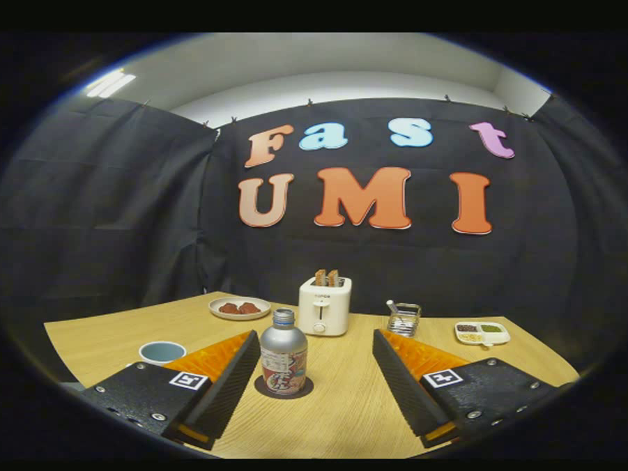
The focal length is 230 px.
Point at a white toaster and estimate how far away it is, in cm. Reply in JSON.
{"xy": [324, 307], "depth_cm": 55.5}
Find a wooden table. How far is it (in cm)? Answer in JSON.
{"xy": [345, 413], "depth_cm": 25.5}
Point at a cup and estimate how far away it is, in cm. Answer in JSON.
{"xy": [162, 352], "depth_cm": 27.5}
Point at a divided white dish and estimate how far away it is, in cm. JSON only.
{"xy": [482, 333], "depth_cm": 47.5}
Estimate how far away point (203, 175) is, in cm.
110.3
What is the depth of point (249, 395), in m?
0.28
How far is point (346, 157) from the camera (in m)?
0.85
